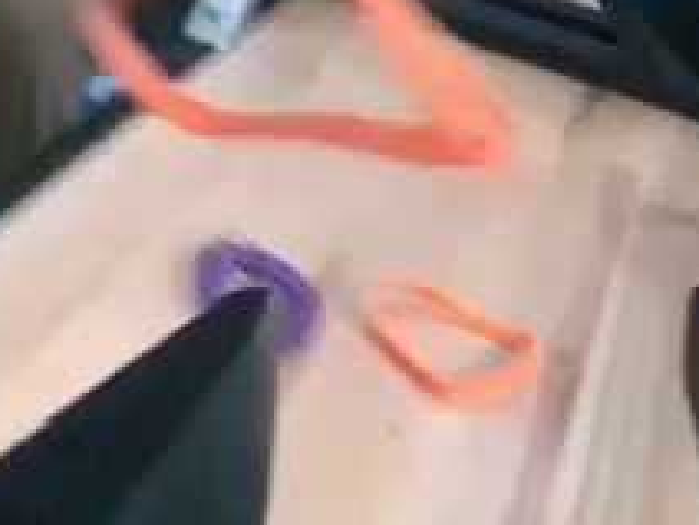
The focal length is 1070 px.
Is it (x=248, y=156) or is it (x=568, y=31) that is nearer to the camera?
(x=248, y=156)

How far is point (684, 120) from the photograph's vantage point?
0.61 m

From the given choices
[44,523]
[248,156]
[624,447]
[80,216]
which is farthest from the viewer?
[248,156]

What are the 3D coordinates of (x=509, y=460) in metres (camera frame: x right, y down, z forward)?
(0.055, 0.066, 0.368)

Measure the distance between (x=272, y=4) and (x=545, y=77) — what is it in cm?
16.7

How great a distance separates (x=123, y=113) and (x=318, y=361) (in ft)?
0.57

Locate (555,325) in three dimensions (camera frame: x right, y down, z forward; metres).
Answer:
(0.083, 0.024, 0.432)

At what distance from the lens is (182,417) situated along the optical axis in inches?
3.03

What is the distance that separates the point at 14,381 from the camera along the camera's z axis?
35.6 centimetres

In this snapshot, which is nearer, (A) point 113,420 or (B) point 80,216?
(A) point 113,420

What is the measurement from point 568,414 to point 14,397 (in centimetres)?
19.0

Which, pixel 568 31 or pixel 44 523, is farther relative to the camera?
pixel 568 31

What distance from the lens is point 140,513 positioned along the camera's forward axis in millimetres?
66

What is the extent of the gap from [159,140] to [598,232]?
20.5 centimetres

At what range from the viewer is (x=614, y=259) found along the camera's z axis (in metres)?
0.48

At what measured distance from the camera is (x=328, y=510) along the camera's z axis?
0.34 m

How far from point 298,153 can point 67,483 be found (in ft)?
1.43

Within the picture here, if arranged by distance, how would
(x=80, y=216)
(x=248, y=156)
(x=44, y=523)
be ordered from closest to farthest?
(x=44, y=523) → (x=80, y=216) → (x=248, y=156)

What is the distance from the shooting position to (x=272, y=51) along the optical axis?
0.57 metres

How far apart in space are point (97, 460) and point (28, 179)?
393 millimetres

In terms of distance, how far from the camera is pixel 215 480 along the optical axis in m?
0.08

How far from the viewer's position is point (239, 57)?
560 millimetres

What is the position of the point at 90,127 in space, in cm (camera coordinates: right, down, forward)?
(-11.6, -6.2, 48.4)
